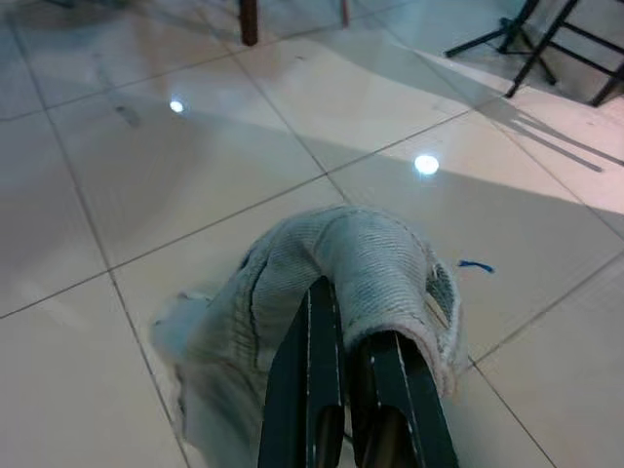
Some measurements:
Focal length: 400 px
Guess how far the spot at (271, 199) is from the lens. Tell me briefly.
Depth: 1.029 m.
need distance the spot at (553, 409) to the spot at (271, 199)
Tell me briefly.
My estimate is 0.790 m.
What distance separates the spot at (515, 113) from the camera? Tell me briefly.
Somewhere near 1.277 m.
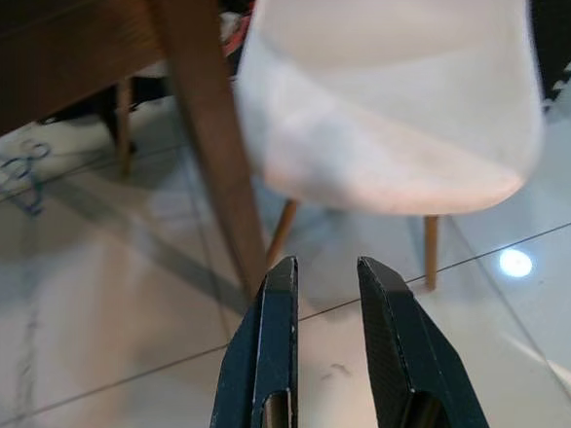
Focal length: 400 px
Guess how far the spot at (525, 107) is from the lens. Tell me briefly.
Depth: 0.533 m.
need distance the spot at (525, 107) to the spot at (518, 158)
Tell me briefly.
My estimate is 0.087 m.
What distance separates the spot at (518, 158) from the camera? Tell me briefly.
Somewhere near 0.500 m.
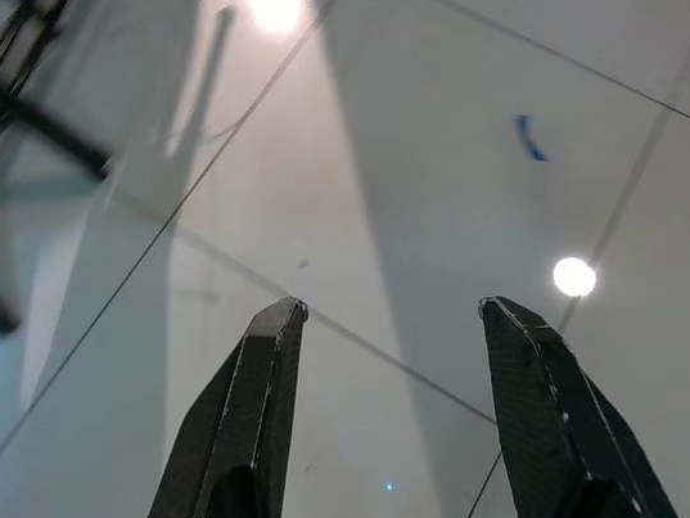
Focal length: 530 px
Guess how far the spot at (175, 144) is from the lens. Tell me briefly.
Depth: 0.865 m.
need distance the spot at (270, 354) to the spot at (175, 144)
Tell me briefly.
My estimate is 0.848 m.
What distance separates the spot at (473, 188) from the camera? Tell me briefly.
Somewhere near 0.810 m.
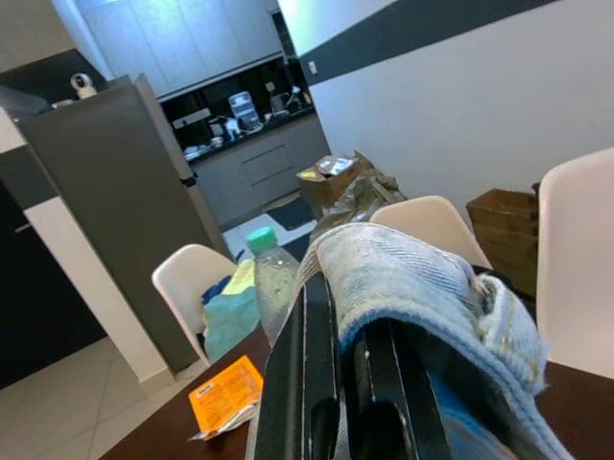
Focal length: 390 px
Guess how far the spot at (323, 248) is from the lens. Tell me briefly.
Depth: 0.123 m.
need distance the spot at (496, 327) to the spot at (430, 358)
Tell me briefly.
My estimate is 0.014 m.
What distance separates the spot at (346, 207) from the camera? Tell me briefly.
Somewhere near 1.770 m.
